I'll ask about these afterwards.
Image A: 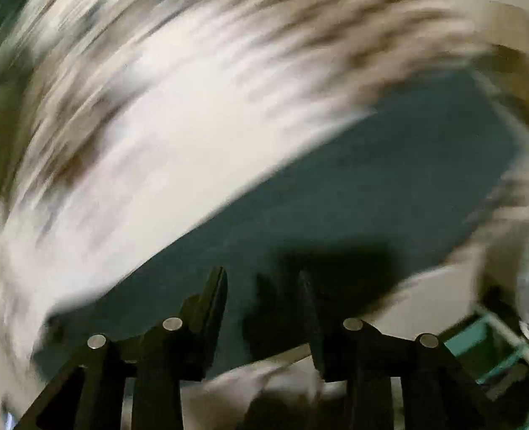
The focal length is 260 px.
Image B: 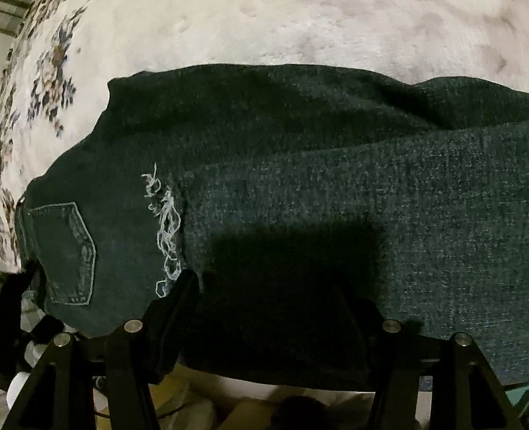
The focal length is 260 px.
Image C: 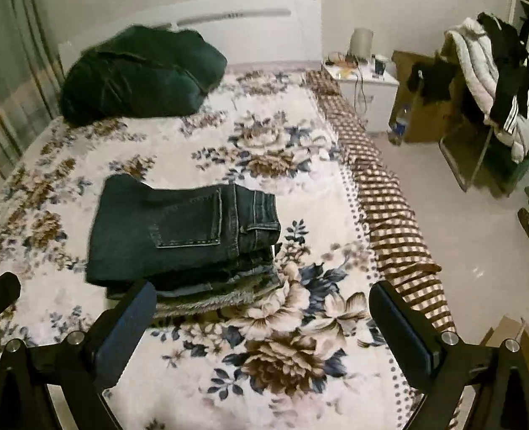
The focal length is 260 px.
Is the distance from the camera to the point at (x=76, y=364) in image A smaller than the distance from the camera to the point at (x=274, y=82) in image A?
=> Yes.
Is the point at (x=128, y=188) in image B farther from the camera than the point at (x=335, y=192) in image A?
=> Yes.
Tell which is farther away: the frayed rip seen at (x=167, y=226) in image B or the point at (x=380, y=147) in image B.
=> The frayed rip seen at (x=167, y=226) in image B.
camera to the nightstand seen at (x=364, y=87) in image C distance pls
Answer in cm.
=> 131.3 centimeters.
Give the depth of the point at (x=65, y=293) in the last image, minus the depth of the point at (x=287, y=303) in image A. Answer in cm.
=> 35.9 centimeters.
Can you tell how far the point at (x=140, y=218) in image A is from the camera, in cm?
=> 14.9 centimeters.
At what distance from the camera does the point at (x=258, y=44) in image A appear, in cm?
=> 11.7 centimeters.
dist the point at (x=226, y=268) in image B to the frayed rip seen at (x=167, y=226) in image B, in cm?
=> 4.3 centimeters.
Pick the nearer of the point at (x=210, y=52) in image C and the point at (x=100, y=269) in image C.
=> The point at (x=100, y=269) in image C.
